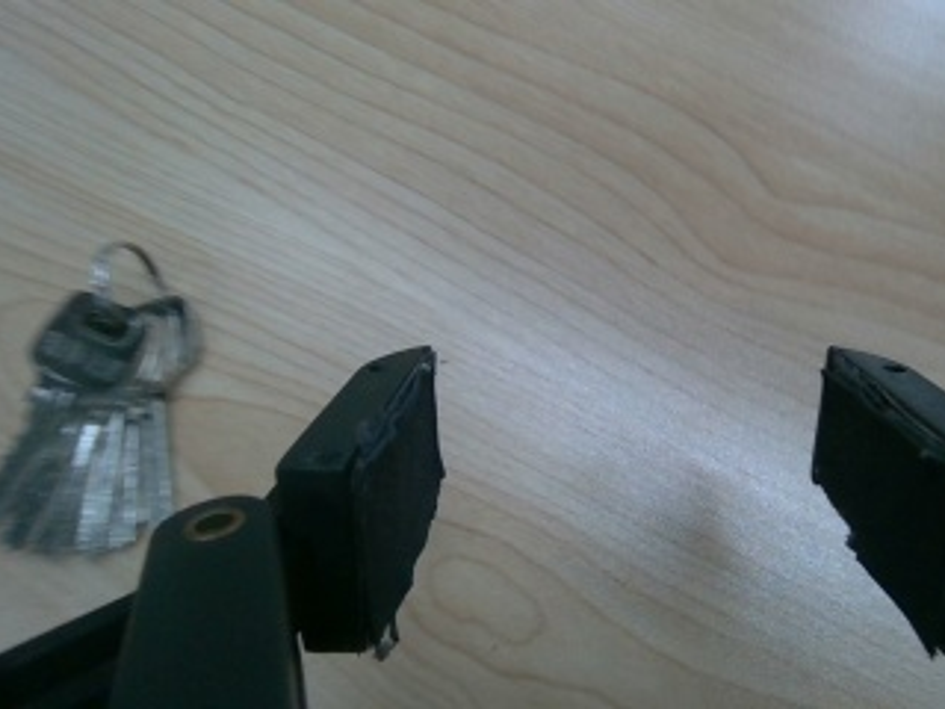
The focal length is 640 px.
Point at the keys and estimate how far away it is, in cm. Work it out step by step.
Location: (87, 429)
Edge pixels: (53, 554), (159, 276)
Span in pixels = sqrt((159 - 53)^2 + (554 - 276)^2) = 298 px
Physical span: about 6.4 cm
Distance = focal length * physical span / span in pixels = 640 * 6.4 / 298 = 13.7 cm
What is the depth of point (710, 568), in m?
0.132
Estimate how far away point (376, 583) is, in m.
0.071
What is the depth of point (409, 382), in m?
0.088
